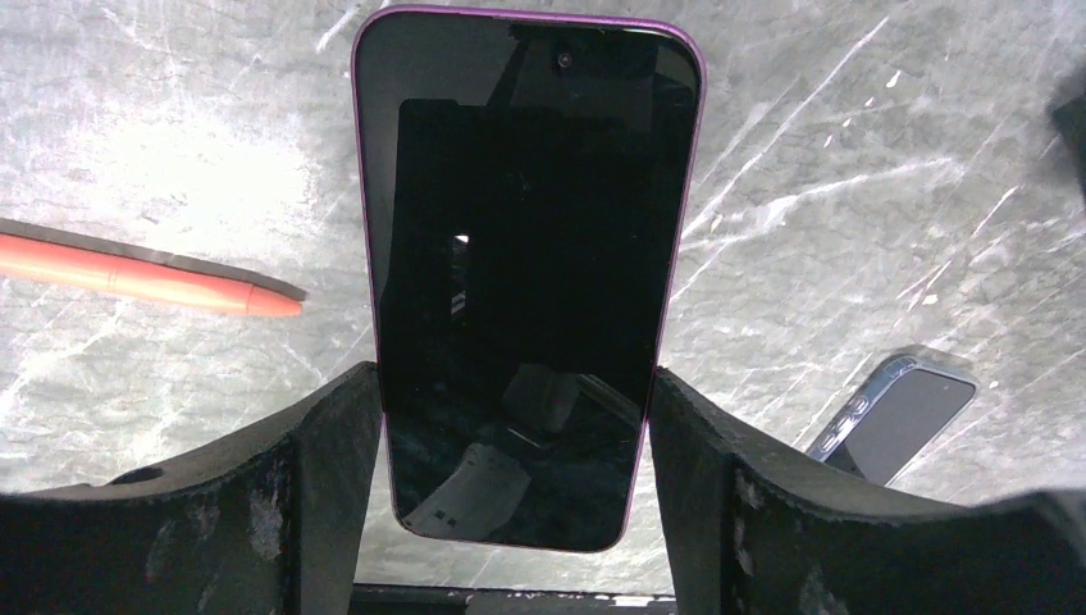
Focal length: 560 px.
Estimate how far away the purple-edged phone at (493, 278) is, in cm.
13.0
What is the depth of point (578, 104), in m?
0.110
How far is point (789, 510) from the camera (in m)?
0.064
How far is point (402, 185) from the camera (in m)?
0.119
